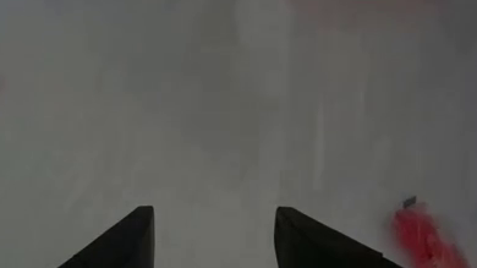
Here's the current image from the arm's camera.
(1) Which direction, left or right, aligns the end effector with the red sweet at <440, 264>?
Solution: right
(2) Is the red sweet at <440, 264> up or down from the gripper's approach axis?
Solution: down
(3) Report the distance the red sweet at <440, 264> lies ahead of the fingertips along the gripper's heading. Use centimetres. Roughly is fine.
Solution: 7
